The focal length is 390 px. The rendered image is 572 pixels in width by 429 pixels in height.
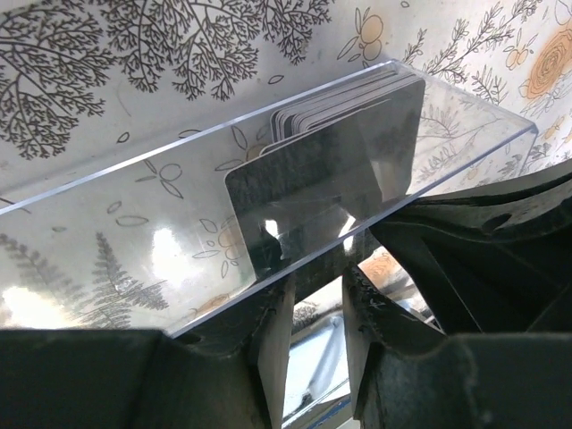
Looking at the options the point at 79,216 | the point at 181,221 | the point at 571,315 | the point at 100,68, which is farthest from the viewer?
the point at 181,221

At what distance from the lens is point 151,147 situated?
120 millimetres

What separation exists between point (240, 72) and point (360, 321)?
82mm

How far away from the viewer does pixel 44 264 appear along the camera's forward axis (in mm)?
125

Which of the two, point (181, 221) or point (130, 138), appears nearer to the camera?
point (130, 138)

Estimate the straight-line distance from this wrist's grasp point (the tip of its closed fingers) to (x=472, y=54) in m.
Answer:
0.124

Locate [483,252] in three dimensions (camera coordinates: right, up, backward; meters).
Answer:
(0.057, -0.011, -0.106)

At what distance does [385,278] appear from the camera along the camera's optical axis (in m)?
0.267

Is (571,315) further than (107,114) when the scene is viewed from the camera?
No

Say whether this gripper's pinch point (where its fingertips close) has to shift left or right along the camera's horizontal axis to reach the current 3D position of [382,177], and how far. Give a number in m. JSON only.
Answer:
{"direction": "right", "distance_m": 0.021}

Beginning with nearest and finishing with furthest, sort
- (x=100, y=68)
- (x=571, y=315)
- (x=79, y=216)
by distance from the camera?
(x=571, y=315) < (x=100, y=68) < (x=79, y=216)

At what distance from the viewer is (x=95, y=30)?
3.74 inches

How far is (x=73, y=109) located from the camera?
10.3cm

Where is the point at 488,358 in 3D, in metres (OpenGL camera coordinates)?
(0.017, -0.012, -0.031)

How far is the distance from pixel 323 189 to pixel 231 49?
51mm

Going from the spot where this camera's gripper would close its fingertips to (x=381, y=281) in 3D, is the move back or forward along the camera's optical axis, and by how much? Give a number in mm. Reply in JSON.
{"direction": "forward", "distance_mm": 118}

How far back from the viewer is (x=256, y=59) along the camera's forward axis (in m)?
0.120

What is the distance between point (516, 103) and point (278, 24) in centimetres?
17.7

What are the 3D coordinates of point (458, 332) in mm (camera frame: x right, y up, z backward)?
(62, -42, -132)

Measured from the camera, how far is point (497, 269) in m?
0.103

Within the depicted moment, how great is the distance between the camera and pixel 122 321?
0.515 ft

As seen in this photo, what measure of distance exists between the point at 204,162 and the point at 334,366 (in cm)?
21.1

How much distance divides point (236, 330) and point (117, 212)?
0.223 feet

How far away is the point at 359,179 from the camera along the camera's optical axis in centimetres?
13.0

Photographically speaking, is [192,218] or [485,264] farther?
[192,218]

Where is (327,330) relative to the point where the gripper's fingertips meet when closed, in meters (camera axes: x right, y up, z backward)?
(0.015, -0.054, -0.096)

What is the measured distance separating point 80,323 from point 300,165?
0.098 m
